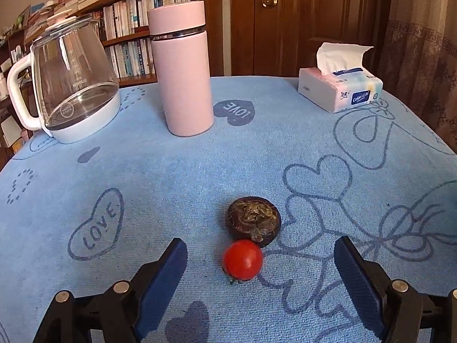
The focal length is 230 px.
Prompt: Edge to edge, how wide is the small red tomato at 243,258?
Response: 2.5 cm.

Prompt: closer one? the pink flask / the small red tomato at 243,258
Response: The small red tomato.

